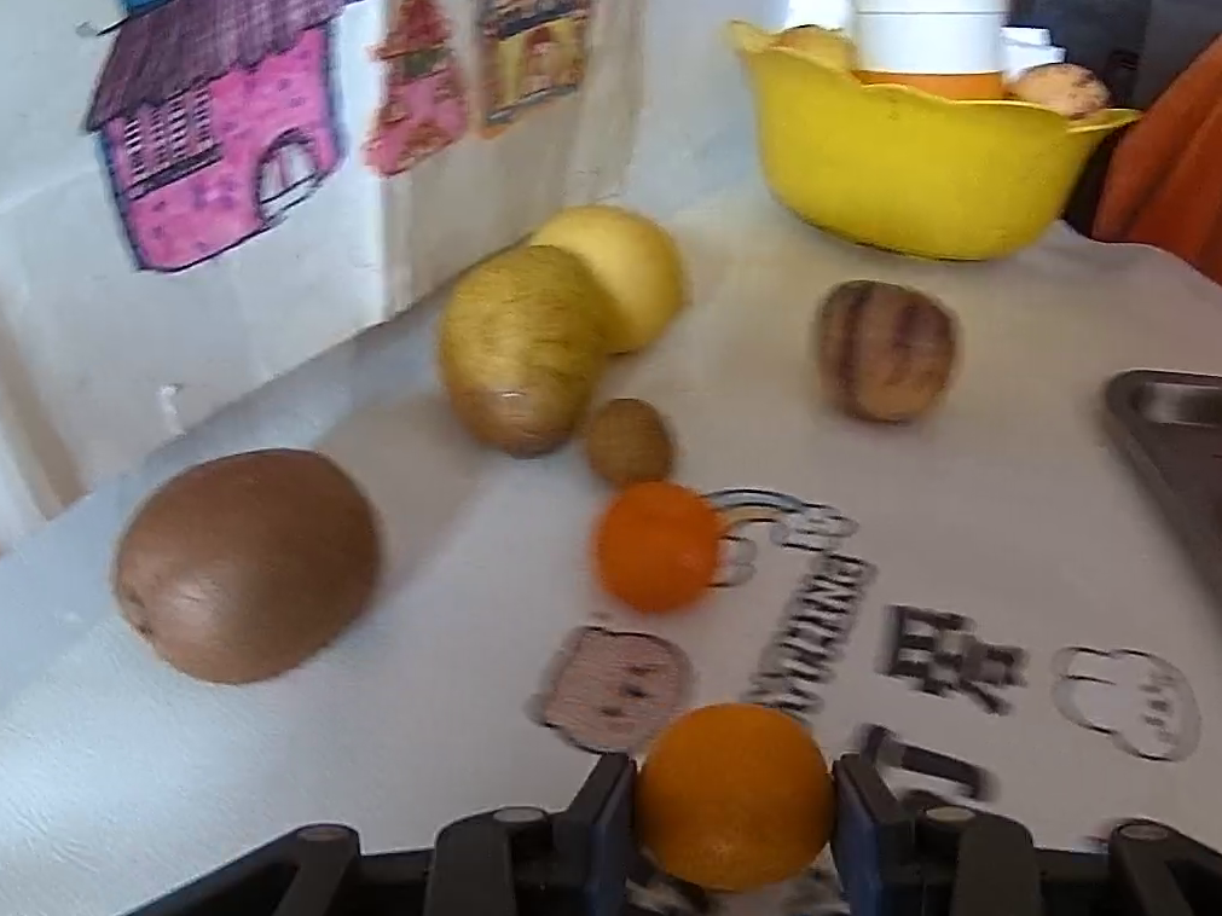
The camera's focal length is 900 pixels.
Q1. Cropping in from just one edge, from which edge, top or bottom, would the kiwi near <248, 566> survive longer than the white jar near <931, 19>?
a) bottom
b) top
A1. b) top

Q2. To hold on to the kiwi near <248, 566> with a single half-width crop, which side should I cut away, left or right?
a) left
b) right
A2. b) right

Q3. If the image were rotated 90 degrees counterclockwise, would the yellow fruit near <623, 273> be above or below the white jar near <931, 19>?
a) above
b) below
A3. b) below

Q4. If the arm must stay on the far side of the small brown fruit near <629, 442> from the kiwi near <248, 566>, which side of the small brown fruit near <629, 442> should it be on, right or left?
a) right
b) left
A4. a) right

Q5. If the potato-like fruit near <522, 352> and the striped fruit near <889, 352> exchange spots in this image, where does the potato-like fruit near <522, 352> sit relative to the striped fruit near <889, 352>, right or left?
a) left
b) right
A5. b) right

